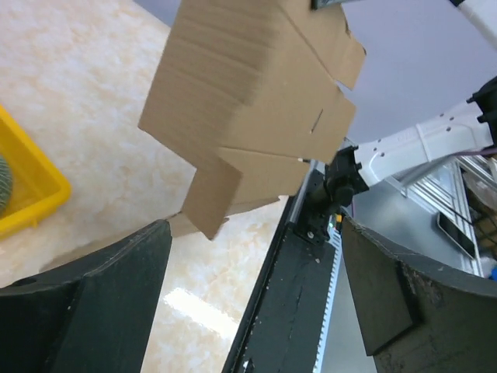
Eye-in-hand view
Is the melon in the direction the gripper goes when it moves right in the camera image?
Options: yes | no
no
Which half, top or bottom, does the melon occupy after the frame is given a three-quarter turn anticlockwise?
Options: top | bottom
top
